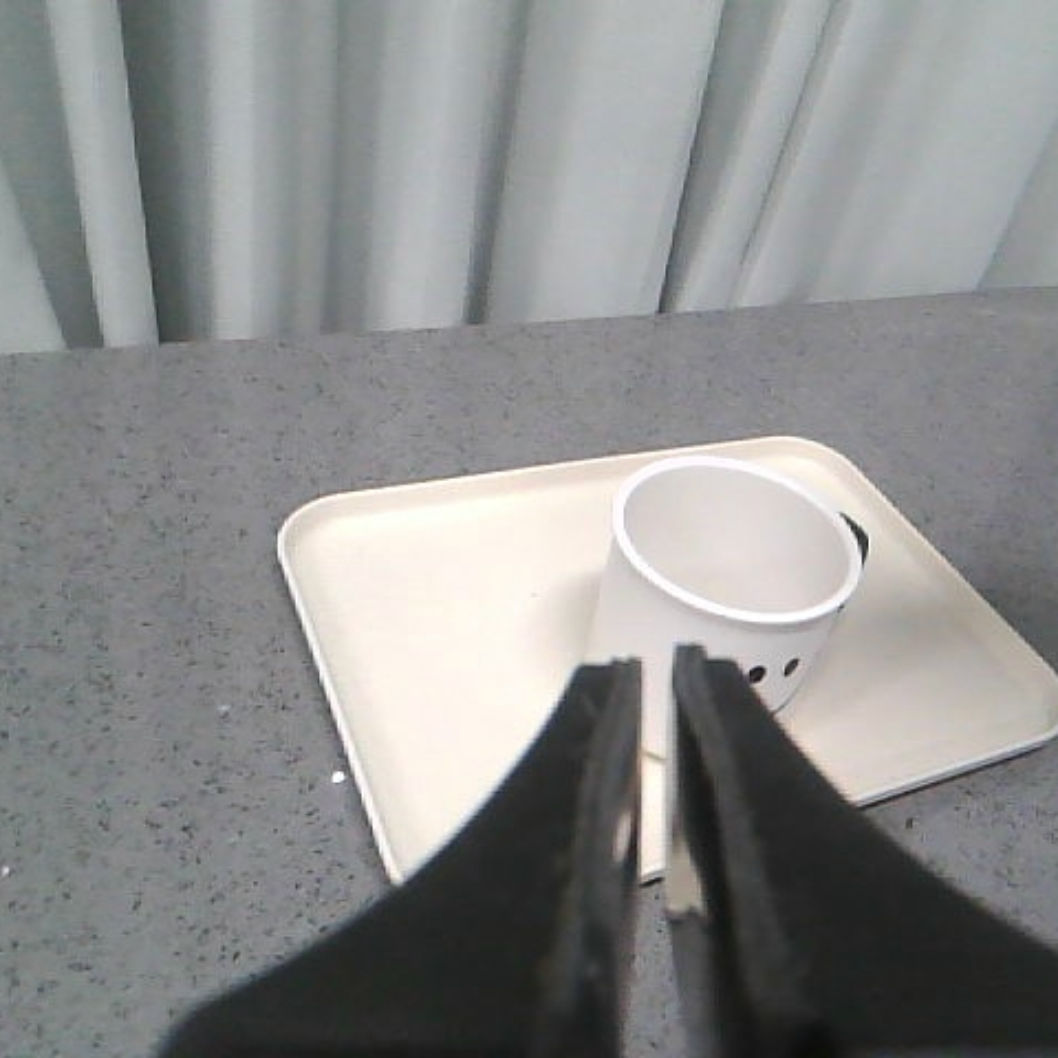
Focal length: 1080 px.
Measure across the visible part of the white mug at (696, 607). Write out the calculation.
Real span ≈ 8.2 cm
Edge pixels: (600, 590), (830, 632)
Span in pixels = √((830 − 600)² + (632 − 590)²) = 234 px
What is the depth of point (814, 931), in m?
0.066
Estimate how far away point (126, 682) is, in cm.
38.6
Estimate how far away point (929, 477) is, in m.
0.622
